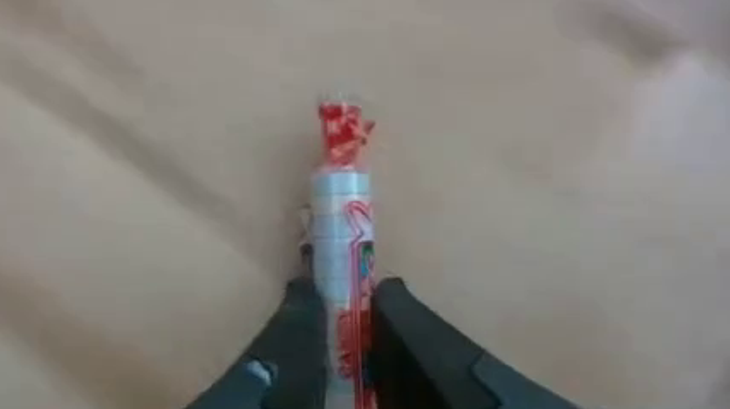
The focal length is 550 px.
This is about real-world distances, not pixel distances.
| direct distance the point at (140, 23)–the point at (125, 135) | 2.4 cm |
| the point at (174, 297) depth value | 10.5 cm |
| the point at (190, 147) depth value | 10.8 cm |
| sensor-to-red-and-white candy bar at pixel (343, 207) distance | 9.8 cm |
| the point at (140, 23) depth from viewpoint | 11.0 cm |
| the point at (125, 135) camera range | 10.7 cm |
